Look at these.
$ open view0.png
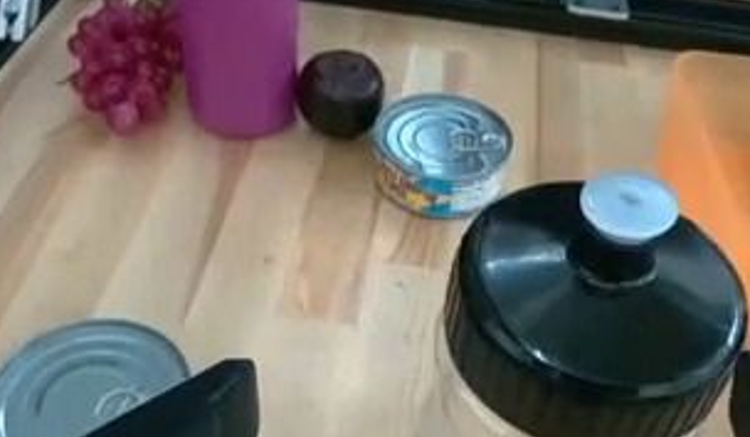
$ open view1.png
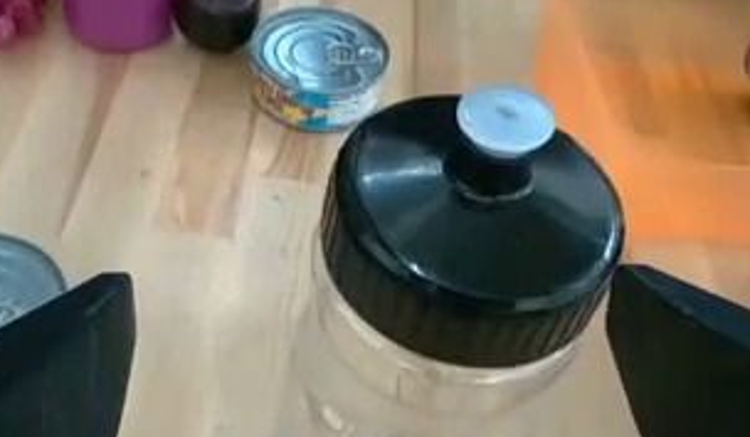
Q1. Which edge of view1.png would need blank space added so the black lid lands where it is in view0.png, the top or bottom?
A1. top

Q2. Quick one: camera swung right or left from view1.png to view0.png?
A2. left

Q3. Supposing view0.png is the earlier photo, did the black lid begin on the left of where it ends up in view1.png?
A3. no

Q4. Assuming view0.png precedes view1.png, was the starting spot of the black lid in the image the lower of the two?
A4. yes

